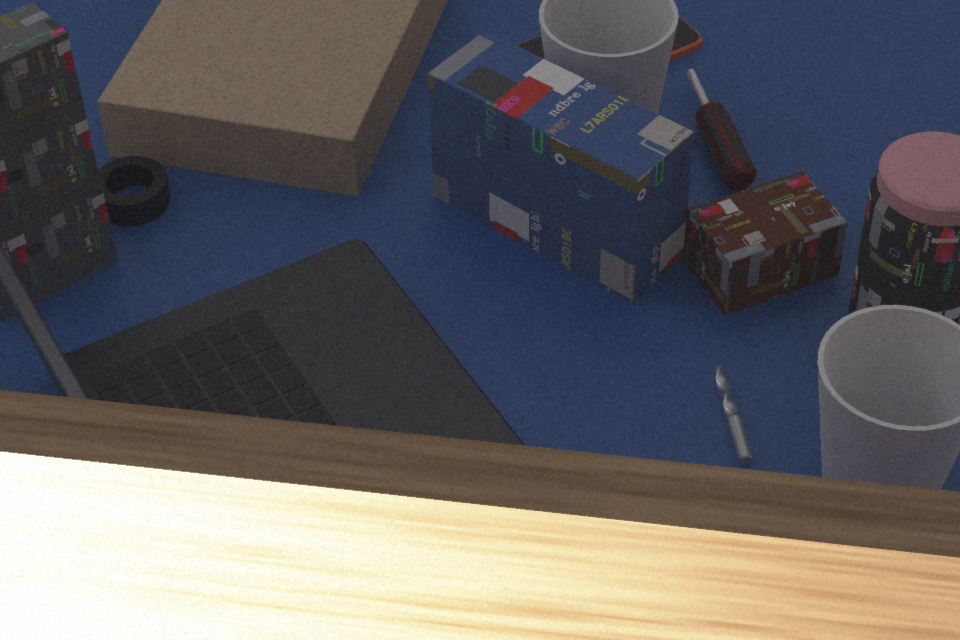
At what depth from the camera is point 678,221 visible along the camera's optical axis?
45.63 inches

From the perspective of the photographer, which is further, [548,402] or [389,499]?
[548,402]

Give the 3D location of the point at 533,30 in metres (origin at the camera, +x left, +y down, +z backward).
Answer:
(-0.040, -0.214, -1.362)

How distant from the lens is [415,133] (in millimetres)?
1282

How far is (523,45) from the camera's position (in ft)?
4.384

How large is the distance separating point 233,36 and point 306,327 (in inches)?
10.14

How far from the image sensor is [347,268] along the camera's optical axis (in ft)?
3.844

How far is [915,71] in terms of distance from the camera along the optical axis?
131.9 centimetres

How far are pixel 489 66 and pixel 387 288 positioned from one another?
15.4 cm

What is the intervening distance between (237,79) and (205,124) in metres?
0.044

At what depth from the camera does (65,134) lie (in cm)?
110.9

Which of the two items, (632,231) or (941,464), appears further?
(632,231)

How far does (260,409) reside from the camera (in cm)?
108.8

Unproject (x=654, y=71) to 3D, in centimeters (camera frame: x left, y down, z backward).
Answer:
(-11.2, -16.0, -118.3)

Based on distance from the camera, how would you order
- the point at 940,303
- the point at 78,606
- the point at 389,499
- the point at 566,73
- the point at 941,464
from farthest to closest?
the point at 566,73, the point at 940,303, the point at 941,464, the point at 78,606, the point at 389,499

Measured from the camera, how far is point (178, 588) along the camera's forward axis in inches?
19.23

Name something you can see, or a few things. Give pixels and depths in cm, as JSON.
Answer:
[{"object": "screwdriver", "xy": [722, 140], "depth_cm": 123.7}]

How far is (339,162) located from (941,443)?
1.482 feet
